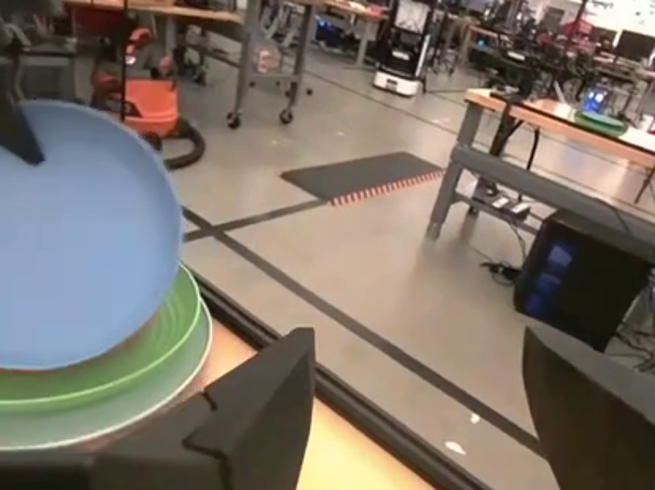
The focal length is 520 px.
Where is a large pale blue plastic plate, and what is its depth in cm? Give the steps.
Pixel: (34, 248)
Edge pixels: (5, 150), (76, 363)
Apparent size = sqrt((76 - 5)^2 + (363 - 150)^2) = 225 px
Physical size ≈ 17.1 cm
Distance = focal length * physical size / apparent size = 520 * 17.1 / 225 = 39.5 cm
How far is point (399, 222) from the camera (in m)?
2.979
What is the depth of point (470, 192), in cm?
295.3
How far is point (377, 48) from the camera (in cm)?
567.2
